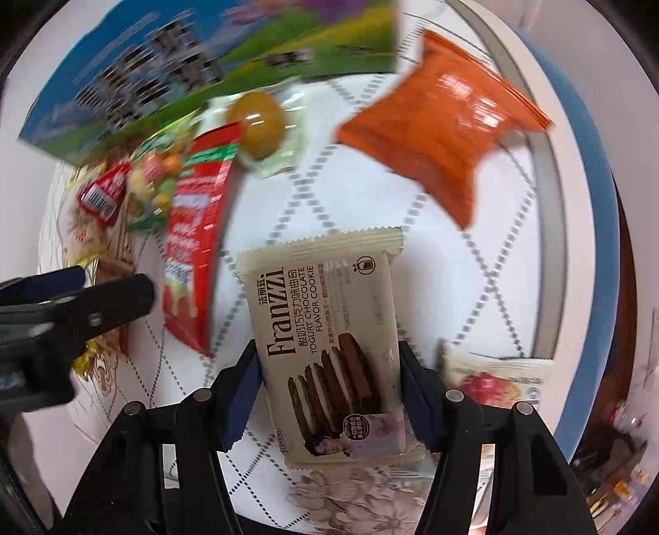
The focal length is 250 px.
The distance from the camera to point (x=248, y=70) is 11 centimetres.
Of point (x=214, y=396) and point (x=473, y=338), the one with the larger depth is point (x=473, y=338).
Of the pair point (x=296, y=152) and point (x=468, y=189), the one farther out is point (x=296, y=152).
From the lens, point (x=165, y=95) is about 12 centimetres away.
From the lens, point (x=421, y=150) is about 10 centimetres away.
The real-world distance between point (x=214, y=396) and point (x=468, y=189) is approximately 13 centimetres.
